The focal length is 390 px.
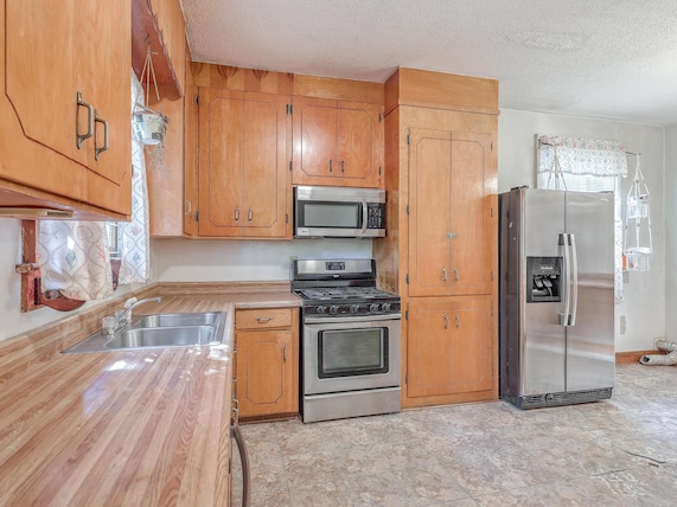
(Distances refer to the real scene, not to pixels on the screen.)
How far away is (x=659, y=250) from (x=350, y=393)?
13.4 feet

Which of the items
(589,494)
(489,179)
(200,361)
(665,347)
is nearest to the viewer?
(200,361)

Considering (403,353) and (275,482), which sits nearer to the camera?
(275,482)

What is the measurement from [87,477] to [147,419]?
0.23m

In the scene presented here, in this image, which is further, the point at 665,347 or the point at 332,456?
the point at 665,347

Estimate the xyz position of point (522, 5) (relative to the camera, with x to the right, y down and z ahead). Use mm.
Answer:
(1051, -1422, 2265)

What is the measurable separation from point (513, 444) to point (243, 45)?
3213 millimetres

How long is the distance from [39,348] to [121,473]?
891mm

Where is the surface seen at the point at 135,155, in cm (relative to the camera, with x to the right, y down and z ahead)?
(-105, -51, 199)

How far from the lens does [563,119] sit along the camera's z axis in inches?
164

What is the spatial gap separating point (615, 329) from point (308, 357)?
3.66m

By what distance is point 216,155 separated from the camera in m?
2.96

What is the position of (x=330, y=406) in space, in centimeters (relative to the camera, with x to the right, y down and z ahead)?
(-6, 111, 282)

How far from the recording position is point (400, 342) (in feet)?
9.83

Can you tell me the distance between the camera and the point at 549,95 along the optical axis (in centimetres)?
361

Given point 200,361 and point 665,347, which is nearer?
point 200,361

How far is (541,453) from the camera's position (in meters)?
2.43

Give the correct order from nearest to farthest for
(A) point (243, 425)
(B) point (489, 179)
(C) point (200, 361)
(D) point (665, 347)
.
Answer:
(C) point (200, 361) < (A) point (243, 425) < (B) point (489, 179) < (D) point (665, 347)

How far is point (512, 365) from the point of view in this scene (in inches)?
125

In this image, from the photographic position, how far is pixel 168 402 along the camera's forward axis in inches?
39.2

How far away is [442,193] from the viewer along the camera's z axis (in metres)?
3.16

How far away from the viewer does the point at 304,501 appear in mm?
1946

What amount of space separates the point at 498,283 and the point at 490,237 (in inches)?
15.8
